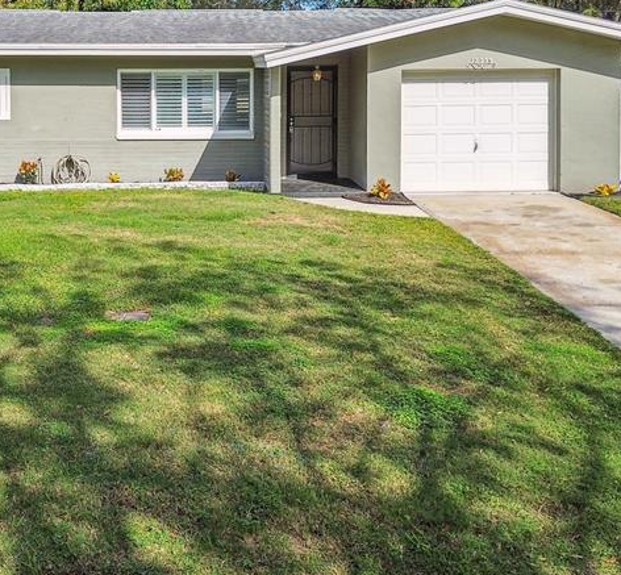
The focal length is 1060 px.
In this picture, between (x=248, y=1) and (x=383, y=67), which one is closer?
(x=383, y=67)

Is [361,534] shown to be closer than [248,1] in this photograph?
Yes

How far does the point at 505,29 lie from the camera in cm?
1703

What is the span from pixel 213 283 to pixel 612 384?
3.58m

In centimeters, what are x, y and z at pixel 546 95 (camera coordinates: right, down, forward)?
(378, -309, 1747)

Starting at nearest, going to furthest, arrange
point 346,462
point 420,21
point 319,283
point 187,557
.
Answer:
1. point 187,557
2. point 346,462
3. point 319,283
4. point 420,21

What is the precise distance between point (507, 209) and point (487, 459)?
10.5 m

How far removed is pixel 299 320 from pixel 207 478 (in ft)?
10.1

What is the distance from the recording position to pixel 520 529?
4425mm

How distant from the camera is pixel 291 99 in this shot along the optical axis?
67.5ft

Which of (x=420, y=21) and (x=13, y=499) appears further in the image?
(x=420, y=21)

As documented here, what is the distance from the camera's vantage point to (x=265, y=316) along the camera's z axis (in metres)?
7.81

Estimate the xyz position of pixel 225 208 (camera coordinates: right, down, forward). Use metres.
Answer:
(-1.15, -1.07, 14.34)

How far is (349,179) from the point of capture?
19.2 metres

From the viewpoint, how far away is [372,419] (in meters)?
5.61

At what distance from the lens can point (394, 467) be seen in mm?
4973

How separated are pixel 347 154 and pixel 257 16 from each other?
450 cm

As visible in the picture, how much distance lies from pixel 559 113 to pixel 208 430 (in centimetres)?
1327

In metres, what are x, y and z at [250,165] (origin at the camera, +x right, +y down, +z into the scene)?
(-1.08, -2.20, 19.12)

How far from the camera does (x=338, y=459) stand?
5.05 metres

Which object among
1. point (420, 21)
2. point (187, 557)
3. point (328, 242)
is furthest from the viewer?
point (420, 21)

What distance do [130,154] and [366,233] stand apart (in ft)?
25.4

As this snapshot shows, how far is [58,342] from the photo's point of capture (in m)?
6.82
